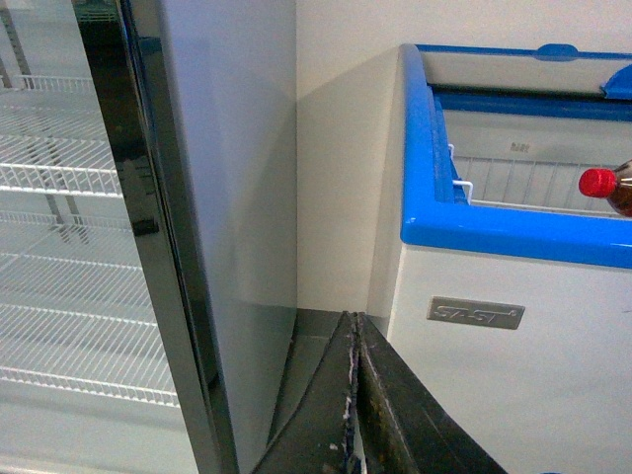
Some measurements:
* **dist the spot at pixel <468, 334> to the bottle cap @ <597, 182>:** 206 mm
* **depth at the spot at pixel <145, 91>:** 272 mm
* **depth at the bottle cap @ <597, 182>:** 377 mm
